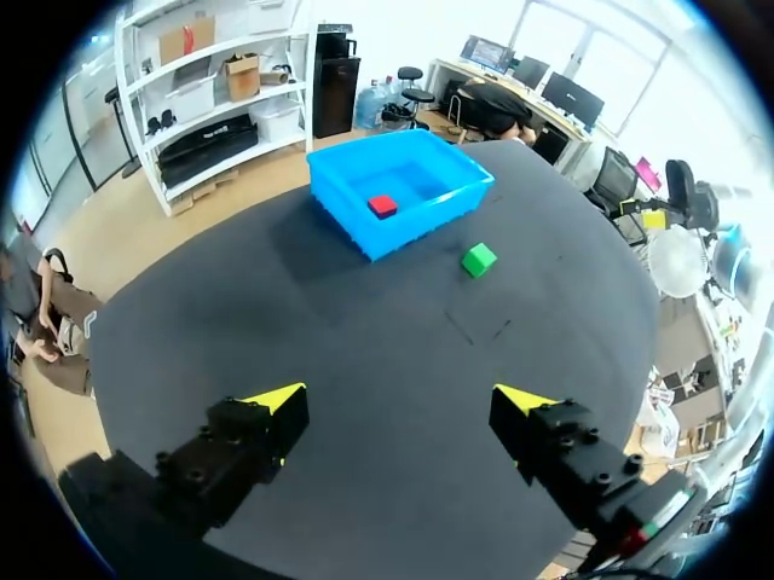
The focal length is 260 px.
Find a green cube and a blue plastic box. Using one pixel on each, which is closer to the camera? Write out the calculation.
Green cube: at (479, 259), depth ≈ 30.8 cm
Blue plastic box: at (433, 181), depth ≈ 41.1 cm
Compare the depths: 30.8 < 41.1
Closer to the camera: green cube
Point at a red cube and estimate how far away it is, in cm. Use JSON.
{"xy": [382, 206], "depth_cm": 31.3}
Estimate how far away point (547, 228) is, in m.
0.431
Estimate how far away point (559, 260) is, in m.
0.391
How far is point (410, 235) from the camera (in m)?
0.316
